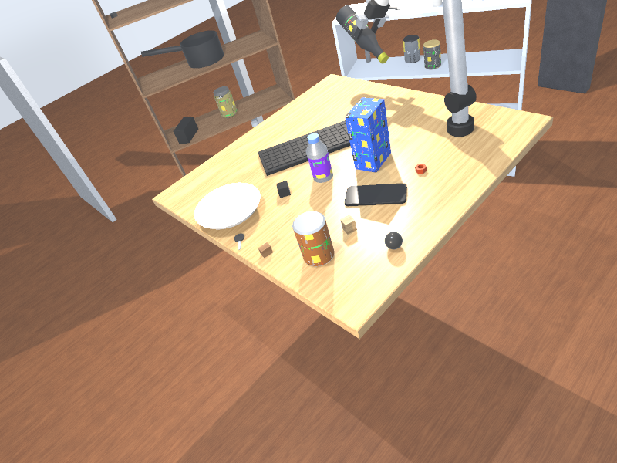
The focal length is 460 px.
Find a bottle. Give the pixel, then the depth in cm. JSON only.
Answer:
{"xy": [318, 159], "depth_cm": 121.2}

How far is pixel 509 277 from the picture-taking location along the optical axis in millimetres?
1849

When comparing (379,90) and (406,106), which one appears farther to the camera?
(379,90)

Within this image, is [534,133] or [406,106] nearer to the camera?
[534,133]

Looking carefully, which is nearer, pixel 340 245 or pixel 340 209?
pixel 340 245

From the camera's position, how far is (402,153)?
127.5 centimetres

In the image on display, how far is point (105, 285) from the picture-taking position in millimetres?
2392

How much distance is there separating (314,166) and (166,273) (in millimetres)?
1398

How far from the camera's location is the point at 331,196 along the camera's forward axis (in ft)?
3.974

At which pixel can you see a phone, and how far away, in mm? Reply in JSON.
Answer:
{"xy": [375, 194], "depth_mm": 1161}

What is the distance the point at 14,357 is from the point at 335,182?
1.883 metres

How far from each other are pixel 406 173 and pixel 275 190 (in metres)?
0.362

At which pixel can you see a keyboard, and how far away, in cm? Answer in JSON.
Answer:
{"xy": [298, 147], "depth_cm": 140.1}

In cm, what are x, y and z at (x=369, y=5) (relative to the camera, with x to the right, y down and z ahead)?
(18.4, -68.4, 138.1)

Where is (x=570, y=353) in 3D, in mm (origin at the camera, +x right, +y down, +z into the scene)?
(902, 419, 1569)

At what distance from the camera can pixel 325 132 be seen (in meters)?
1.422

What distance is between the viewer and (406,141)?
131.3 centimetres

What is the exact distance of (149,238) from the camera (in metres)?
2.596

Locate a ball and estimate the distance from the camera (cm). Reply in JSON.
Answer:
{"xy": [393, 240], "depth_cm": 99.5}

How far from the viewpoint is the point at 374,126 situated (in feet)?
3.833

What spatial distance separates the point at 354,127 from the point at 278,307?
106.4 cm
